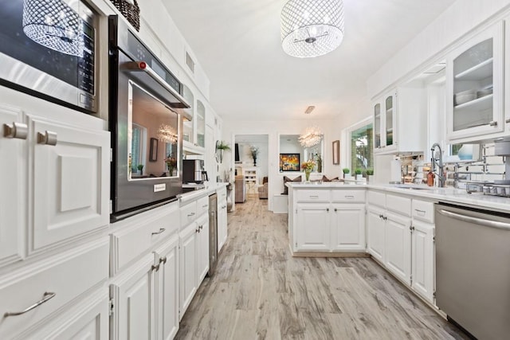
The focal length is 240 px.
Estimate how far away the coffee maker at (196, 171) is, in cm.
286.7
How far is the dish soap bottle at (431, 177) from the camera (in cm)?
268.2
